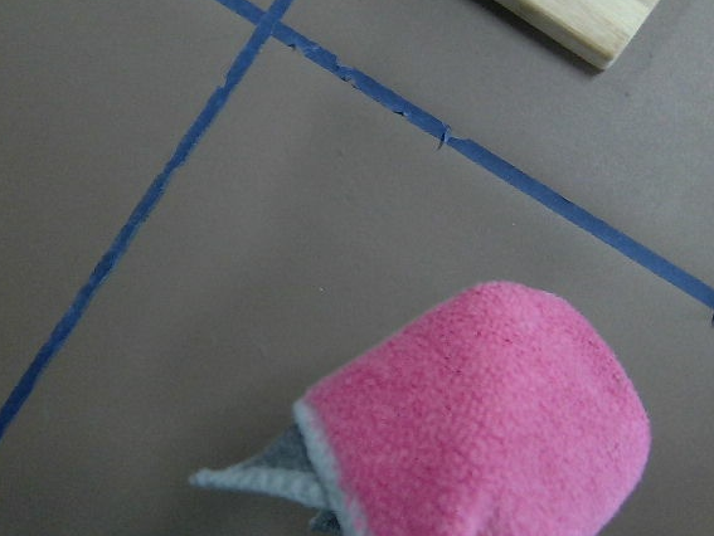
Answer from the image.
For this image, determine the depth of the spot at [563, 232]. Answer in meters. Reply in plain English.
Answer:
In camera coordinates, the spot at [563, 232] has a depth of 0.303 m.
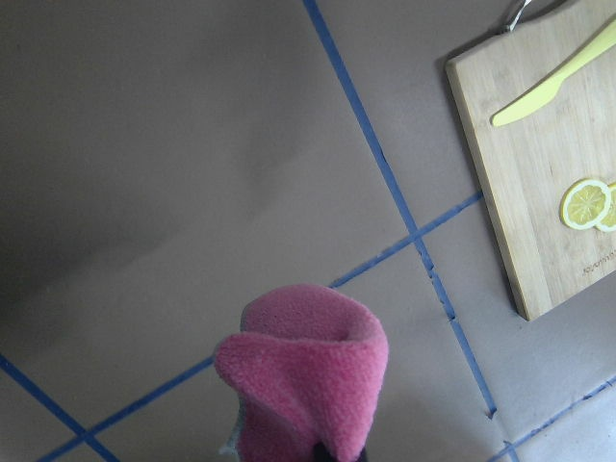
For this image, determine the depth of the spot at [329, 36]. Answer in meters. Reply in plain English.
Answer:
In camera coordinates, the spot at [329, 36] has a depth of 0.382 m.
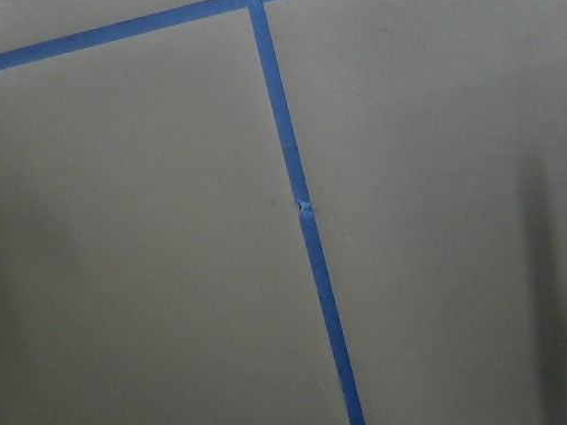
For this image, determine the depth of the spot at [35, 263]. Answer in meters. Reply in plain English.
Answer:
In camera coordinates, the spot at [35, 263] has a depth of 0.337 m.
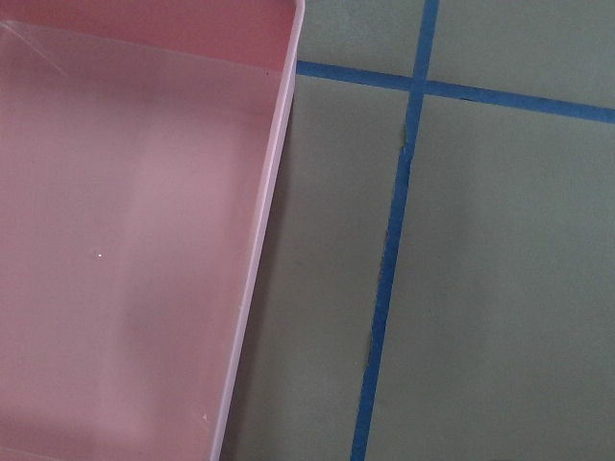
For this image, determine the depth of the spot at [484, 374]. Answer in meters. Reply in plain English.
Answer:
In camera coordinates, the spot at [484, 374] has a depth of 0.316 m.
